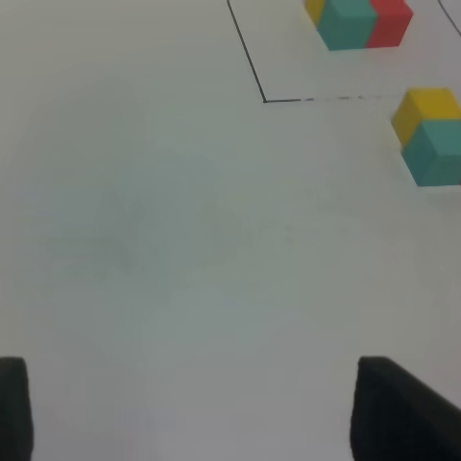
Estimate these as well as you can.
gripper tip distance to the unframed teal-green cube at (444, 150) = 16 inches
